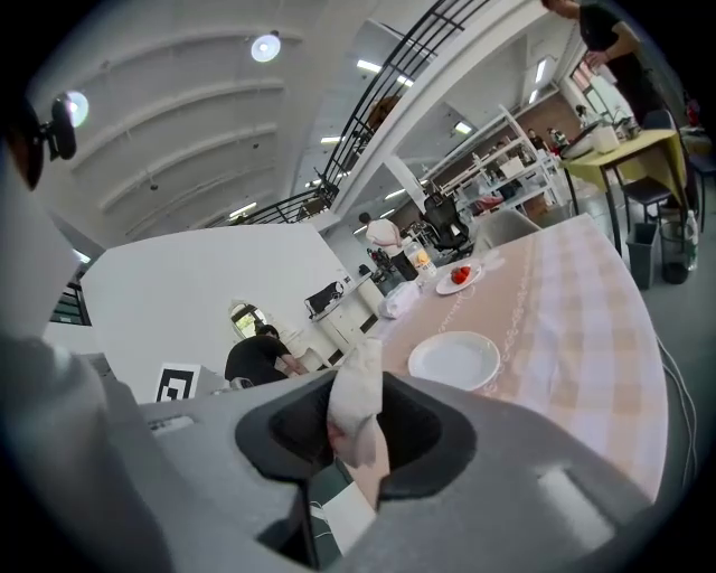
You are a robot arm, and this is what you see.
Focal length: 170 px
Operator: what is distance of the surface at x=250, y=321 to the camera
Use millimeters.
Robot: It's about 2017 millimeters away.
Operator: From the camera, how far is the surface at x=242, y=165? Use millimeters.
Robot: About 3697 millimeters from the camera.
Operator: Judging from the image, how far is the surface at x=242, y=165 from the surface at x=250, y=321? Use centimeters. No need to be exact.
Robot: The distance is about 478 centimeters.
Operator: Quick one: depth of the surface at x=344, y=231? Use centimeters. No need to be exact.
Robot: Roughly 555 centimeters.
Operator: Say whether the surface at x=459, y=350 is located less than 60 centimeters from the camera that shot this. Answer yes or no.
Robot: yes
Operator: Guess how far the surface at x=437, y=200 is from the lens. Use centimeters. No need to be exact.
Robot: It's 204 centimeters away.
